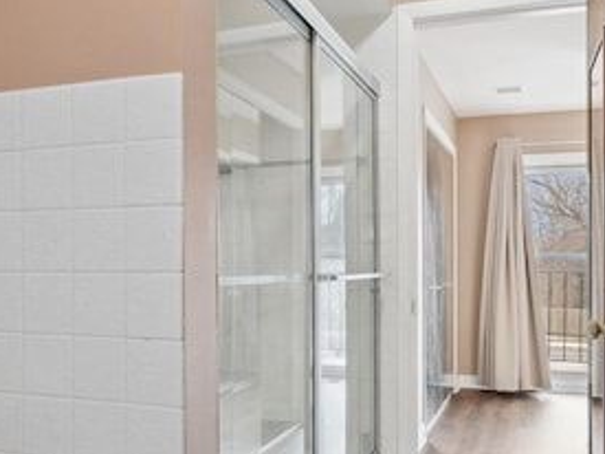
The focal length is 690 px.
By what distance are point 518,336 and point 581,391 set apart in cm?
75

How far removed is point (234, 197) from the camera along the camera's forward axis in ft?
6.05

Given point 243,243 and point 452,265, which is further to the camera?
point 452,265

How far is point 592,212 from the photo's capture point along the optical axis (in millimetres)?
2341

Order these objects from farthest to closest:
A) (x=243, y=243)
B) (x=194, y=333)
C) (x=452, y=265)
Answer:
(x=452, y=265) → (x=243, y=243) → (x=194, y=333)

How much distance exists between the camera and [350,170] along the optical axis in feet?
8.69

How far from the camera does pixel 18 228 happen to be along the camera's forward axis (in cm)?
123

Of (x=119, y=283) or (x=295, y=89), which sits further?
(x=295, y=89)

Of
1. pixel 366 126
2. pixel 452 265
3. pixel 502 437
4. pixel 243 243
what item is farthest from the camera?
pixel 452 265

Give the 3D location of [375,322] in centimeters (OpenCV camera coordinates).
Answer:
(30, 40, 280)

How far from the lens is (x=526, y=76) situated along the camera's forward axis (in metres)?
5.00

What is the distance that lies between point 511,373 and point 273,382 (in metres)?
4.29

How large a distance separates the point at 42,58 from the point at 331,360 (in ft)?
4.75

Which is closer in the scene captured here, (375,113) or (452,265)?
(375,113)

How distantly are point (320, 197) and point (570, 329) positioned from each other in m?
5.14

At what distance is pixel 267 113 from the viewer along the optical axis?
2.02 metres

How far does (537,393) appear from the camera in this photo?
5813 mm

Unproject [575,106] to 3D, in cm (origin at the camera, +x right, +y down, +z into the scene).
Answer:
(229, -98, 595)

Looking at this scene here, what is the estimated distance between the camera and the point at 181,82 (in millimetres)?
1141

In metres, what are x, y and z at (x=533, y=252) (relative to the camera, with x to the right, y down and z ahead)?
(2.01, 0.24, 6.02)

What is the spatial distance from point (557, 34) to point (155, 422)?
3.71m

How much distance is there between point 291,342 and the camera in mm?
2095

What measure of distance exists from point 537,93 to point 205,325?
193 inches
